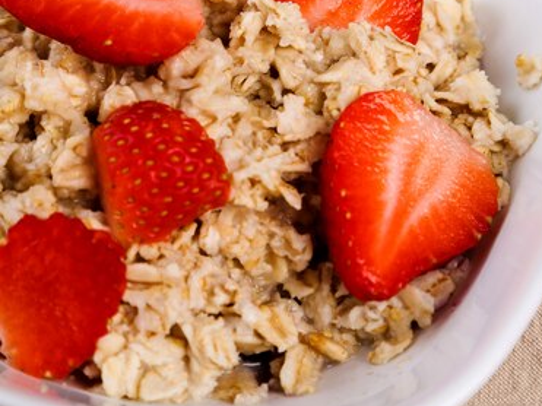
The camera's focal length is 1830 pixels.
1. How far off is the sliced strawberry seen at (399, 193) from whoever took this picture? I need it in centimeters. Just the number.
30.7
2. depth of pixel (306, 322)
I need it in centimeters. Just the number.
31.5
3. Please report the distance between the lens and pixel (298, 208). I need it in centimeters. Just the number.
31.0
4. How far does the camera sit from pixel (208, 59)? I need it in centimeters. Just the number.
32.1
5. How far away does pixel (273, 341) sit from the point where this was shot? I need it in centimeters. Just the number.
30.7
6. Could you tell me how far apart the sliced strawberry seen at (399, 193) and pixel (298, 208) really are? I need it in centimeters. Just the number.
1.7
